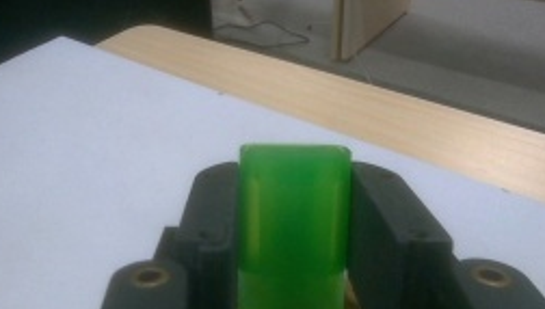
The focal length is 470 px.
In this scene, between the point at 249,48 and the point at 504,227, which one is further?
the point at 249,48

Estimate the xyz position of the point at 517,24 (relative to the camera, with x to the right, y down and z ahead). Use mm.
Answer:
(980, -518, 1937)

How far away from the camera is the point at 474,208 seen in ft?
0.837

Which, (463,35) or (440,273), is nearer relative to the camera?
(440,273)

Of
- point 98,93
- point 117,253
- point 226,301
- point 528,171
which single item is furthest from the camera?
point 98,93

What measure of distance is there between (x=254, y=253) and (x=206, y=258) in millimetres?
21

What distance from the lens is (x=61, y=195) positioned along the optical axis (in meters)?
0.266

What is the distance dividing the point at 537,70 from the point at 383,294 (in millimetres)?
1859

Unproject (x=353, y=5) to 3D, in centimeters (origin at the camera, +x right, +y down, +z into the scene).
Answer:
(27.4, -50.7, 163.1)

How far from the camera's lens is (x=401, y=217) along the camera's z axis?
80mm

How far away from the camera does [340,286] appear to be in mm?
92

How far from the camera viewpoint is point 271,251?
9.0 centimetres

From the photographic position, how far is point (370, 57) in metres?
1.762

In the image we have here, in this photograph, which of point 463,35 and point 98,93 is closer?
point 98,93

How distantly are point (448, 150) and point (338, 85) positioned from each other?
0.110 meters

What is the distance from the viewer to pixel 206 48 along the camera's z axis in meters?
0.449

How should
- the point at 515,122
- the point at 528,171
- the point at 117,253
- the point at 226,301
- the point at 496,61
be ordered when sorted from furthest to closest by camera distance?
the point at 496,61
the point at 515,122
the point at 528,171
the point at 117,253
the point at 226,301

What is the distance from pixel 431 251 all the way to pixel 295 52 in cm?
172.7

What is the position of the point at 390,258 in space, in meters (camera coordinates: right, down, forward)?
(0.019, 0.017, 0.077)

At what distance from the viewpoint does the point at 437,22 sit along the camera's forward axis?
1.976 meters

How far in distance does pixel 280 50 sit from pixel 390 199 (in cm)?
172.1

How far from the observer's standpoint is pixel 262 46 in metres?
1.794

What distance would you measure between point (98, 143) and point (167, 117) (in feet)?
0.163
